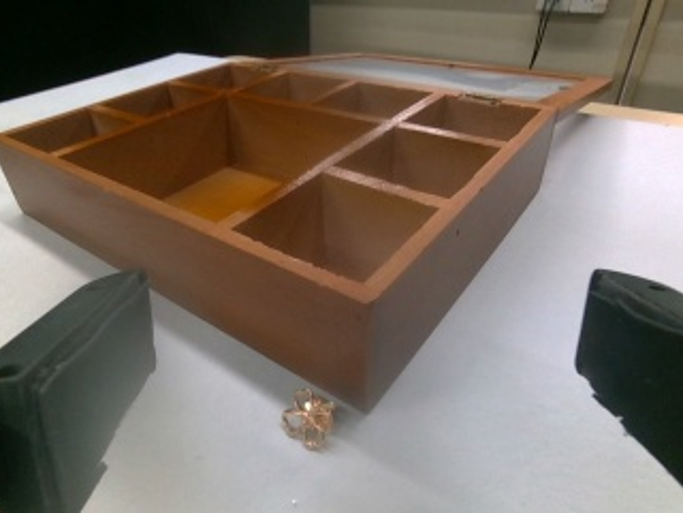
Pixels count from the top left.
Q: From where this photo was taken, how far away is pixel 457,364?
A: roughly 7.0in
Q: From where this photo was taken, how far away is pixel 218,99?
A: roughly 11.7in
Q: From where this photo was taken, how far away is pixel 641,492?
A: roughly 5.4in
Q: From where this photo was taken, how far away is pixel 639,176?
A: roughly 12.0in
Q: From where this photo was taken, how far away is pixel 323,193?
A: roughly 7.9in
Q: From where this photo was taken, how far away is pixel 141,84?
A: roughly 21.0in
